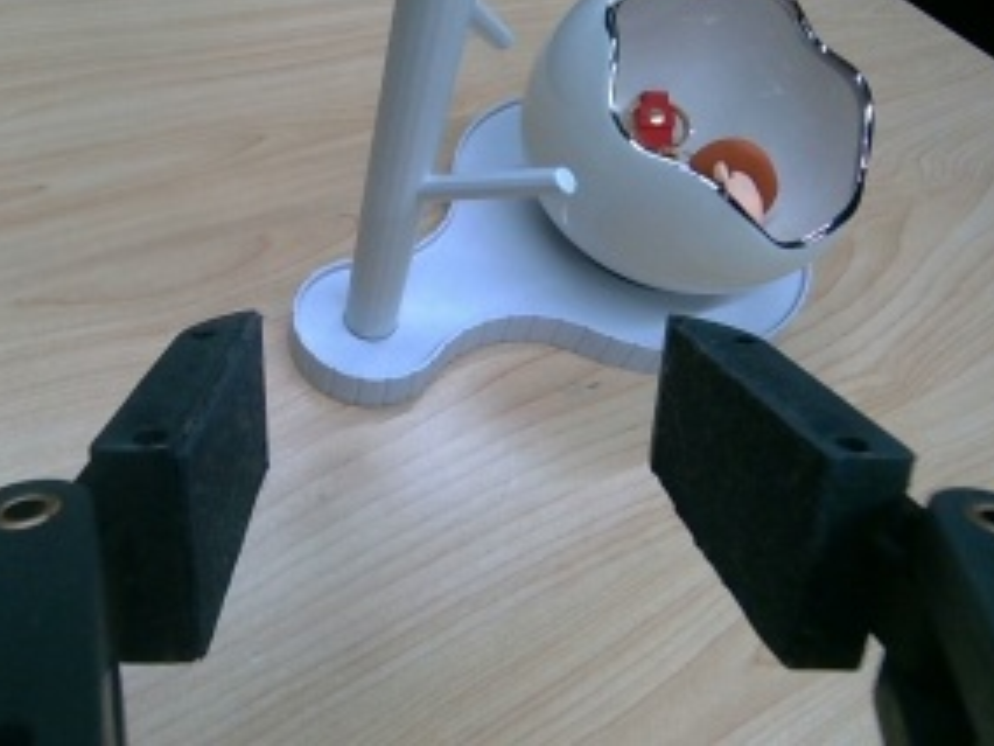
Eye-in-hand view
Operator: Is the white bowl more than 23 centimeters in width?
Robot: Nope
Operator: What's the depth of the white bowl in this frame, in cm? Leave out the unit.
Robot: 32.7
